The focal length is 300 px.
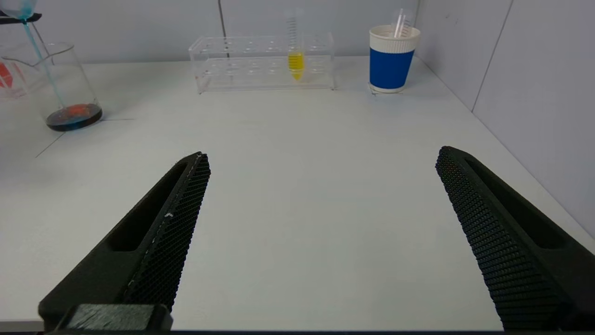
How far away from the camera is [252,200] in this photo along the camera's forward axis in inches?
12.05

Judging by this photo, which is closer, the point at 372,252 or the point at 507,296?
the point at 507,296

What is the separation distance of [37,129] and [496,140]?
63.4cm

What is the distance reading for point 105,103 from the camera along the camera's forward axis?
49.9 centimetres

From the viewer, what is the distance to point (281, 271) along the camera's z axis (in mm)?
239

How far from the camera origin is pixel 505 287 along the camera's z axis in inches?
3.15

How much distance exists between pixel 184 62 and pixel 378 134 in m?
0.469

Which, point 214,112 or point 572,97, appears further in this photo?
point 214,112

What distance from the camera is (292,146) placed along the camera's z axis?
1.253ft

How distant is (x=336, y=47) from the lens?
2.186 feet

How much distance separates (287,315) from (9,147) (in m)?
0.441

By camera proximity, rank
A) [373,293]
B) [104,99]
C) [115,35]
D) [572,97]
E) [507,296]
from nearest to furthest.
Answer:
[507,296] < [373,293] < [572,97] < [104,99] < [115,35]

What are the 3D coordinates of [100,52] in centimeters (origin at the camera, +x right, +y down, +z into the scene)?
(-44.2, -26.4, 66.5)

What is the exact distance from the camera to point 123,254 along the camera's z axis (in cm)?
7.4

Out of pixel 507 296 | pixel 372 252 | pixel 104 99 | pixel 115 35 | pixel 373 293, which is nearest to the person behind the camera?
pixel 507 296

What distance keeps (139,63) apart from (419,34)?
56.3 centimetres

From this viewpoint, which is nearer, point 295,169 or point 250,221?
point 250,221

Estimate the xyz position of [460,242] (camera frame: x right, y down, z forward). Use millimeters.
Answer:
(137, 60, 256)

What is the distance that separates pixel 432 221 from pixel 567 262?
0.712 feet

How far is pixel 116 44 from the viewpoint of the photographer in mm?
656

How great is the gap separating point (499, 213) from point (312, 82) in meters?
0.480

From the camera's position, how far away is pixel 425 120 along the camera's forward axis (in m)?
0.426

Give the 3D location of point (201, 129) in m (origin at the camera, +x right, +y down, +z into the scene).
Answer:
(-0.137, -0.059, 0.422)
